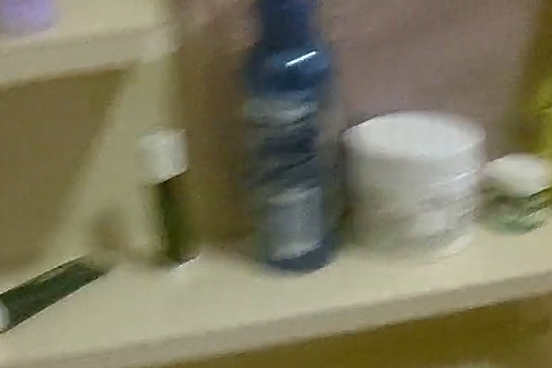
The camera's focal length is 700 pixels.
The width of the white jar located at [412, 165] is 60 millimetres.
The blue bottle located at [288, 69] has a depth from the camera of 278 millimetres.
